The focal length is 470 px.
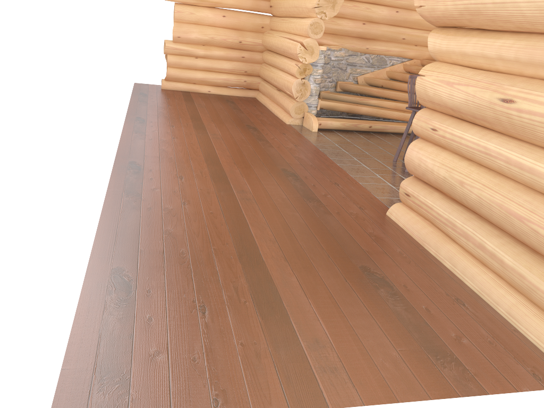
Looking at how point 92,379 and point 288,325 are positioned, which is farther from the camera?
point 288,325

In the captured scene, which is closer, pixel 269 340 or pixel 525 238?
pixel 269 340

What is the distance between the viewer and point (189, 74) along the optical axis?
11356 millimetres

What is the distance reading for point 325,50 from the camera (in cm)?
887

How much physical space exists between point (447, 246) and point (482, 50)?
170 cm

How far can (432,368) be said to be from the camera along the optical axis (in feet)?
9.11

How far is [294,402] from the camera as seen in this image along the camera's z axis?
2.40 m

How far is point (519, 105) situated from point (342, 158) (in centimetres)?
389

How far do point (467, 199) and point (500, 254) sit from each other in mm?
559

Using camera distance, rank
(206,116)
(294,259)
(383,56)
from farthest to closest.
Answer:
1. (383,56)
2. (206,116)
3. (294,259)

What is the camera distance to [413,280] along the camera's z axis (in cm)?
379

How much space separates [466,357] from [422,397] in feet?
1.81

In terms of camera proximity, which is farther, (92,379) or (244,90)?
(244,90)

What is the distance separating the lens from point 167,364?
254 cm

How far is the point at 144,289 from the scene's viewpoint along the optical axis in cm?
319

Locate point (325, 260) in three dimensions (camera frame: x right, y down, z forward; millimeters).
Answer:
(450, 468, 3933)

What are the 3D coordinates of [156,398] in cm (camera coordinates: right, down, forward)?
(-56, 96, 231)

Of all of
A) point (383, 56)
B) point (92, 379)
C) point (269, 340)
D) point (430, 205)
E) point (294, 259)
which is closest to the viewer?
point (92, 379)

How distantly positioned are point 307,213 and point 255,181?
1.02 meters

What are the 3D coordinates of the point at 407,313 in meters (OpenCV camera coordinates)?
(0.95, 0.77, 3.31)

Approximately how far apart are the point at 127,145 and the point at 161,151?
0.48 metres

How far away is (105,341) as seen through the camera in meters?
2.65

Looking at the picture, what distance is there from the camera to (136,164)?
569 cm
